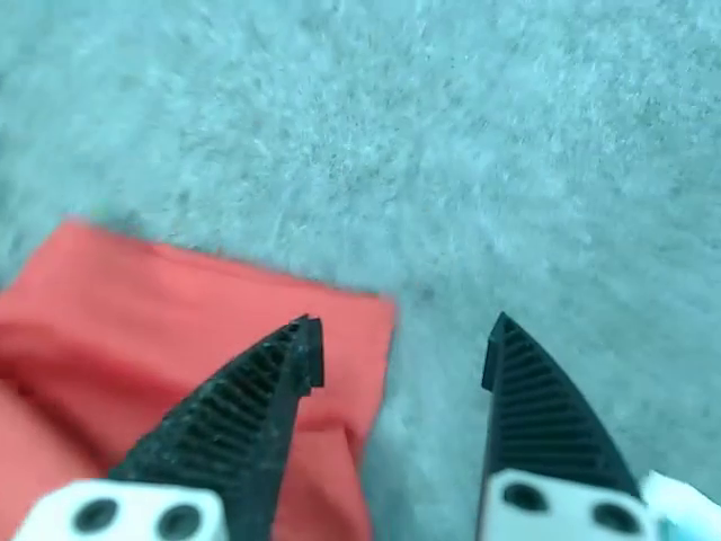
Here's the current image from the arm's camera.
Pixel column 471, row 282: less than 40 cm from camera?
yes

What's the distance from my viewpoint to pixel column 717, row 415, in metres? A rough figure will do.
0.19

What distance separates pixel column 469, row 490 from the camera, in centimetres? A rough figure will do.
19

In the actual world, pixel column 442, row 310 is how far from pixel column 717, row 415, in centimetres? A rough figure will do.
11

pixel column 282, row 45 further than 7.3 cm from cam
yes

